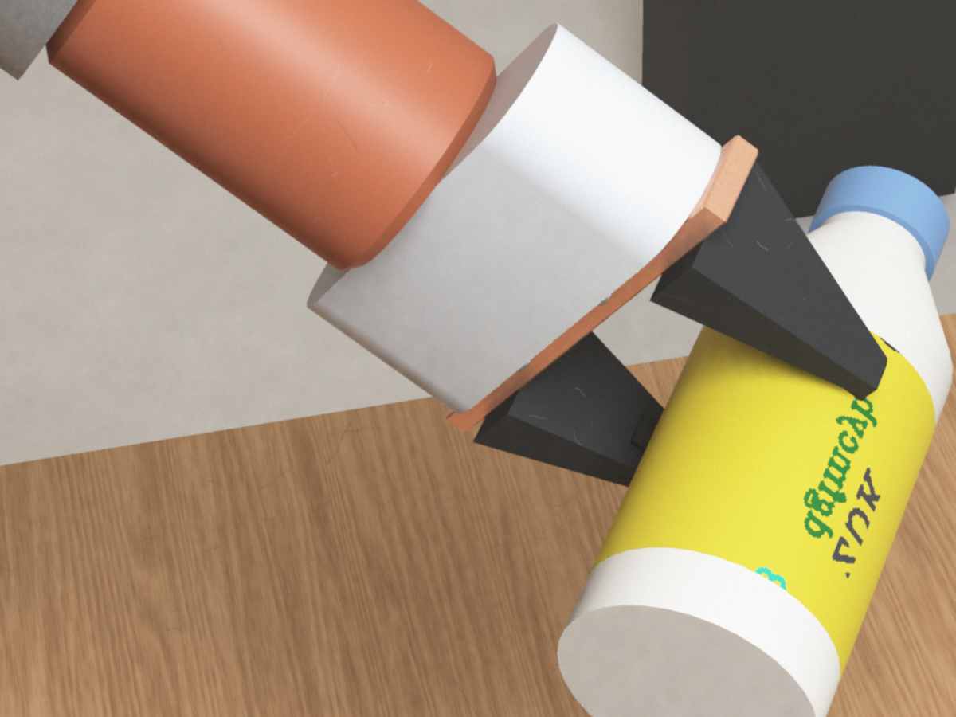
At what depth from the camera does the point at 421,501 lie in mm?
881

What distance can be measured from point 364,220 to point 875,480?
4.68 inches

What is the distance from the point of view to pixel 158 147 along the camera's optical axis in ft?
7.074

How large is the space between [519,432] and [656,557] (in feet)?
0.227

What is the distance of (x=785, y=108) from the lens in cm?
200.1

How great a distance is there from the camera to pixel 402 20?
23.16 inches

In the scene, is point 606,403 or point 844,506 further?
point 606,403

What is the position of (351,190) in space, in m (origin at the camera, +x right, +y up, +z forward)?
(-0.025, 0.034, 0.584)

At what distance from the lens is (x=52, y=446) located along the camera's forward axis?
1.925 meters

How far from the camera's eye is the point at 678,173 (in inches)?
22.62

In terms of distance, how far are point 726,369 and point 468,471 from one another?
28.6cm

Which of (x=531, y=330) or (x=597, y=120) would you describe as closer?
(x=597, y=120)

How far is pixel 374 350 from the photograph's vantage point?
63.6 centimetres

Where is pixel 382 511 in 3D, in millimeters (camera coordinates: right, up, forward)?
(-29, -46, 879)

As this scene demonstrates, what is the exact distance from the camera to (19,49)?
22.74 inches

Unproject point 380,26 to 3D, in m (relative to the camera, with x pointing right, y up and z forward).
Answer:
(-0.020, 0.067, 0.584)

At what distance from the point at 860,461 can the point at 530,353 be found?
73 millimetres

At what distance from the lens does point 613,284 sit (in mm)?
587

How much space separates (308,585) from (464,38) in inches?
11.52
